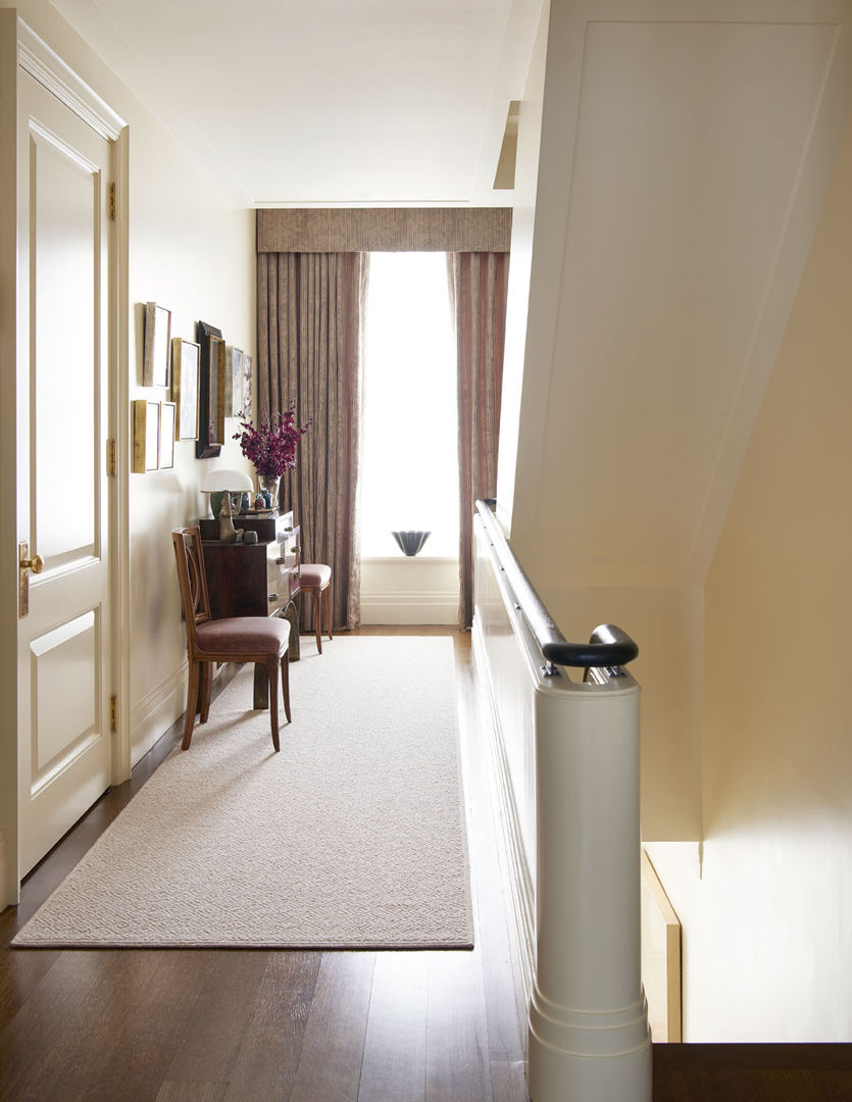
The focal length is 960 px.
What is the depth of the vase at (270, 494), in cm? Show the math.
Endpoints: (272, 477), (272, 509)
Real span: about 18.5 cm
Span in the image = 509 - 477 = 32 px
Distance from the camera = focal length * real span / span in the image = 960 * 18.5 / 32 = 555.0 cm
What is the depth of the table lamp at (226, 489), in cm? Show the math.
Endpoints: (227, 469), (227, 542)
Real span: about 35.9 cm
Span in the image = 542 - 469 = 73 px
Distance from the camera = focal length * real span / span in the image = 960 * 35.9 / 73 = 472.1 cm
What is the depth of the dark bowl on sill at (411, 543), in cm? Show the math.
Endpoints: (391, 535), (430, 535)
Real span: about 27.7 cm
Span in the image = 430 - 391 = 39 px
Distance from the camera = focal length * real span / span in the image = 960 * 27.7 / 39 = 681.8 cm
